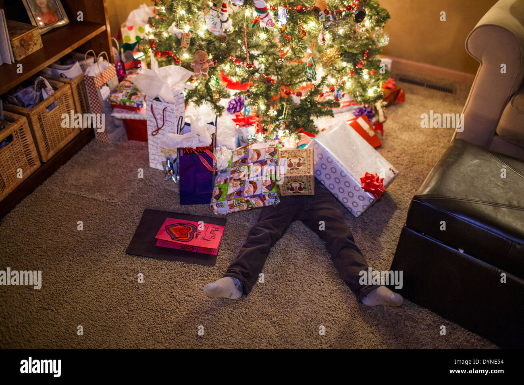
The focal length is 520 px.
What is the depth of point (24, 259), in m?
1.71
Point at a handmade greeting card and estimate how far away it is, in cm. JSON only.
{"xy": [191, 232], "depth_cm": 182.7}
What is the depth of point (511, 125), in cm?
184.7
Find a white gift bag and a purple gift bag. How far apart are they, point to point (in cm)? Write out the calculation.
White gift bag: pixel (163, 126), depth ≈ 199.5 cm
Purple gift bag: pixel (196, 174), depth ≈ 187.8 cm
Gap across the image ≈ 23.8 cm
Depth gap = 199.5 - 187.8 = 11.7 cm
Straight-line distance = √(gap across the image² + depth gap²) = √(23.8² + 11.7²) = 26.5 cm
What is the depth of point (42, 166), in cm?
197.4
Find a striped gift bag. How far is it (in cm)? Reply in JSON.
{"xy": [101, 100], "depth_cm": 211.6}
